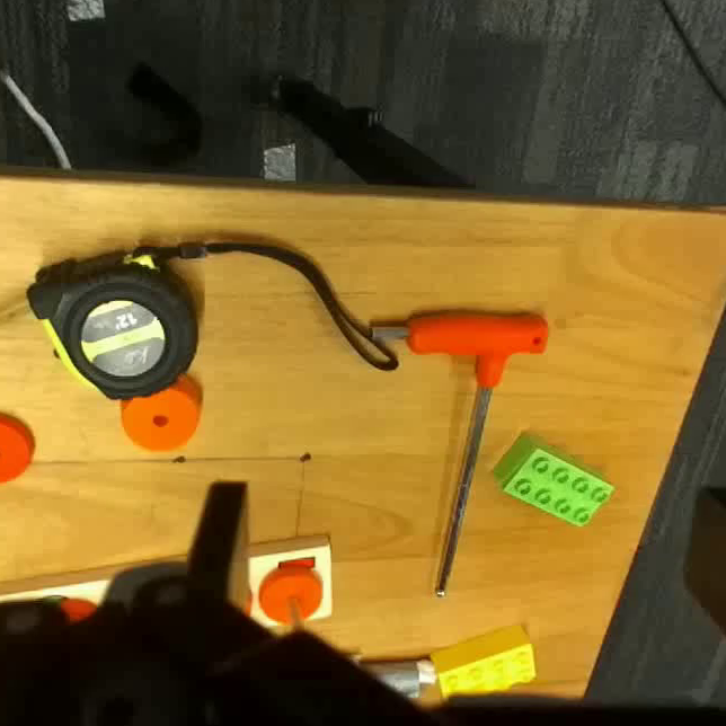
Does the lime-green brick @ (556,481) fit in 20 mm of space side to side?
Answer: No
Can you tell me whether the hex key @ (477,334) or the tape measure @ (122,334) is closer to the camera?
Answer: The tape measure
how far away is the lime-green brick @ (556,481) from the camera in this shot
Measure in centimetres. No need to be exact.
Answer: Around 48 cm
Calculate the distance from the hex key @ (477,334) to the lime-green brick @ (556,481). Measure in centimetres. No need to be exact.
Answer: Around 11 cm
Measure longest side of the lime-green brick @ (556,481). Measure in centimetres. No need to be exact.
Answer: Around 7 cm
